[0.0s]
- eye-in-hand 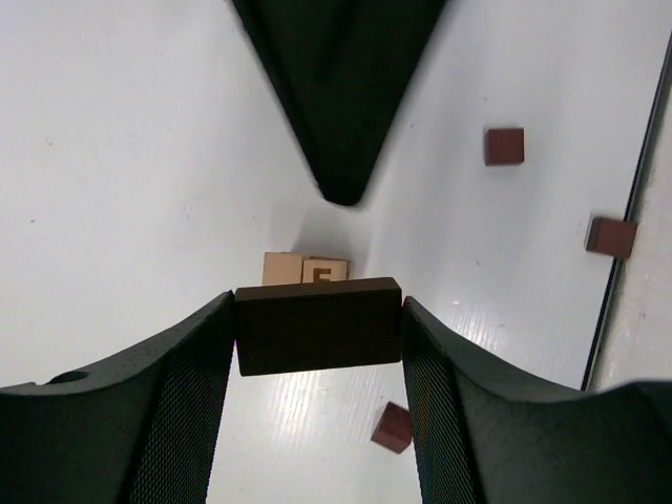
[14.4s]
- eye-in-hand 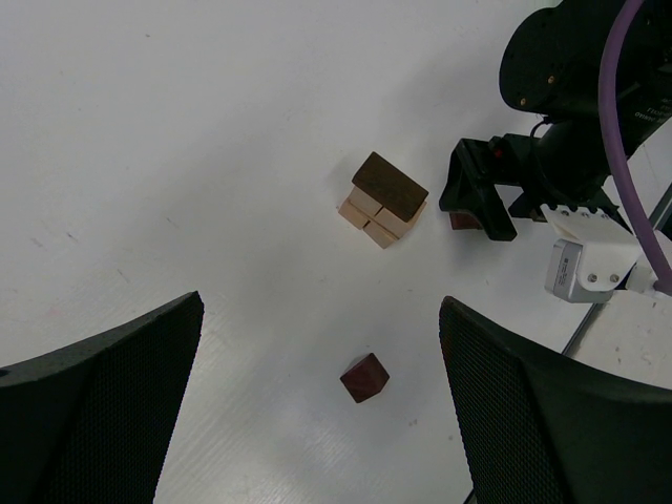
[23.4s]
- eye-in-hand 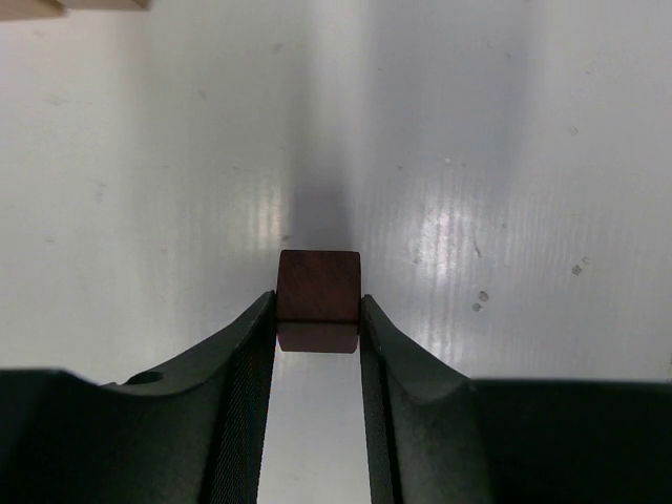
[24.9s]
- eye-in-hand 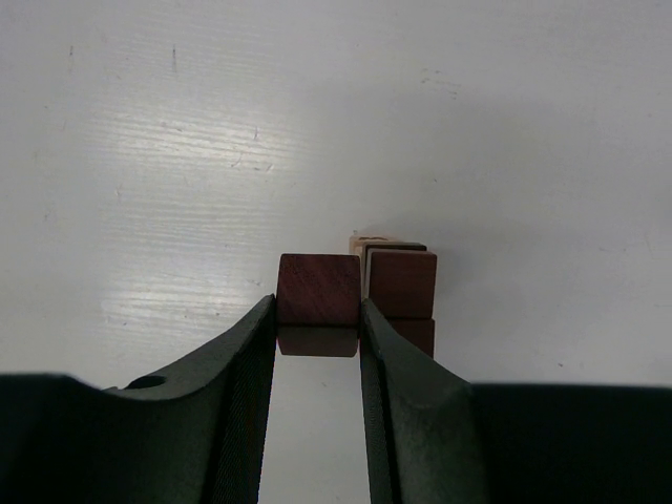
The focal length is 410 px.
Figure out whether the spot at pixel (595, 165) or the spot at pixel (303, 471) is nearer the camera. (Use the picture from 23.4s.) Comparing the spot at pixel (303, 471) and the spot at pixel (595, 165), the smaller distance from the camera belongs to the spot at pixel (595, 165).
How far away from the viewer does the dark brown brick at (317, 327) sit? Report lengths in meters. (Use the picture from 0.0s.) The picture puts the dark brown brick at (317, 327) at a depth of 0.143 m.
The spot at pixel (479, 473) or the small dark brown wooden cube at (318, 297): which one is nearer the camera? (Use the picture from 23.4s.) Of the spot at pixel (479, 473) and the small dark brown wooden cube at (318, 297), the one in front from the camera's view is the spot at pixel (479, 473).
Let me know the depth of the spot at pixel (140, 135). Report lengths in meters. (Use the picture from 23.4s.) In camera coordinates, the spot at pixel (140, 135) has a depth of 0.161 m.
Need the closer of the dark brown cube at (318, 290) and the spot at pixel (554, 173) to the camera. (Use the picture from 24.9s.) Comparing the dark brown cube at (318, 290) and the spot at pixel (554, 173), the smaller distance from the camera belongs to the dark brown cube at (318, 290).
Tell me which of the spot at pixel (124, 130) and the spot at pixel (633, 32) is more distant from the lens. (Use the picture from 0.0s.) Comparing the spot at pixel (633, 32) and the spot at pixel (124, 130), the more distant object is the spot at pixel (124, 130).
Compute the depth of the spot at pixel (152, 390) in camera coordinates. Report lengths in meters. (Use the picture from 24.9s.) Seen from the camera, the spot at pixel (152, 390) lies at a depth of 0.066 m.
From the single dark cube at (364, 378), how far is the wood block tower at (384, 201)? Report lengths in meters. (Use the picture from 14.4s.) The vector from the single dark cube at (364, 378) to the wood block tower at (384, 201) has a length of 0.164 m.
